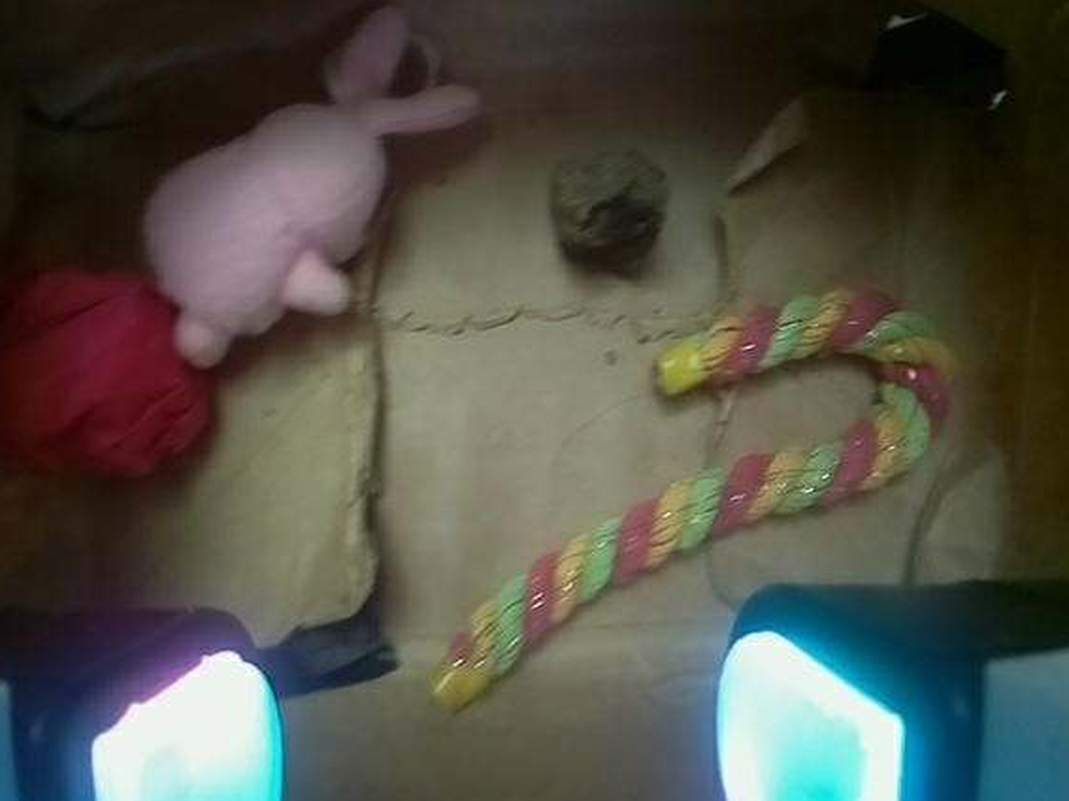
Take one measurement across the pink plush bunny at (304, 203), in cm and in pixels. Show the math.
Actual size ≈ 9.6 cm
Opposite edges: (175, 305), (455, 85)
Size in pixels = √((455 − 175)² + (305 − 85)²) = 356 px
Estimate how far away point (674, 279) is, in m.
0.19
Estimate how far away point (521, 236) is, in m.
0.19
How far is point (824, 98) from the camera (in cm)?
17.0
